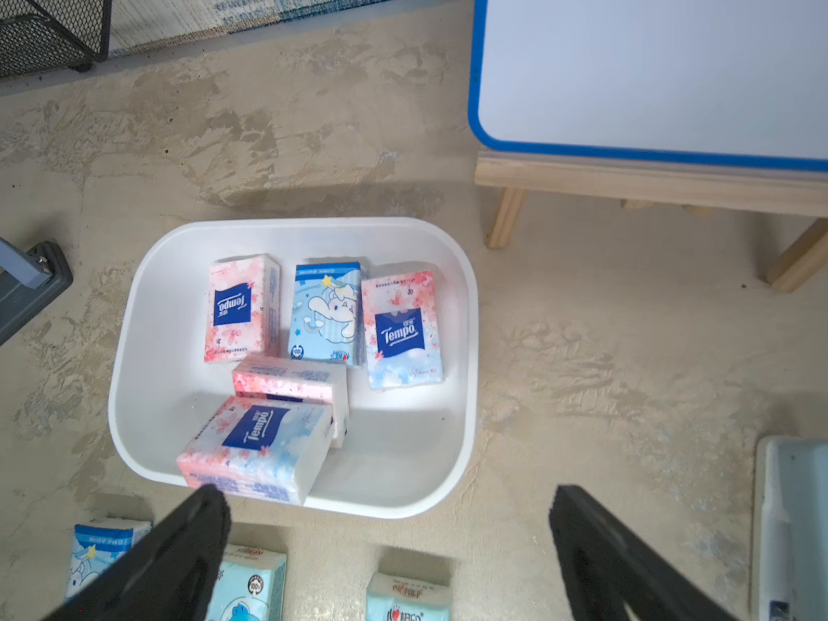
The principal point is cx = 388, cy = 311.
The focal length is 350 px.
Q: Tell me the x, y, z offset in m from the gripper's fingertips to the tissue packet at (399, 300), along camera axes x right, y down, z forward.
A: (0.007, -0.056, 0.156)
